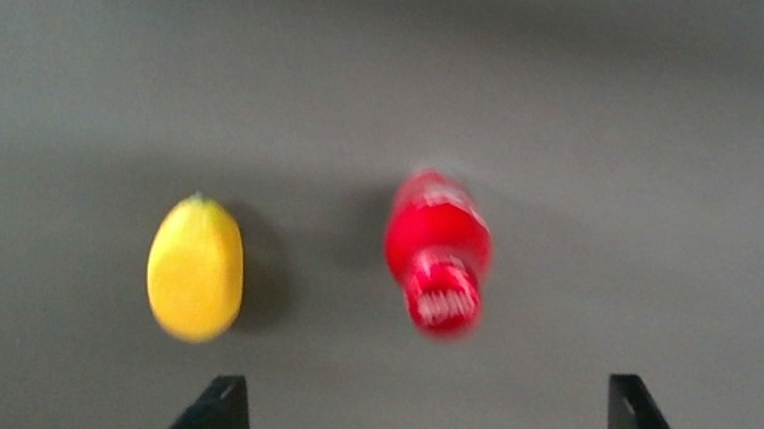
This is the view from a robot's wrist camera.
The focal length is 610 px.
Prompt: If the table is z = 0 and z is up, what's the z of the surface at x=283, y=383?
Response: It's 0.0 cm up.

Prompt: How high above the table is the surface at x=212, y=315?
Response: It's 4.1 cm up.

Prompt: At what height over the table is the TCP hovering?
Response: I'd estimate 24.5 cm.

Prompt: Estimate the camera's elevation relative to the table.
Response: The camera is at 39.3 cm.

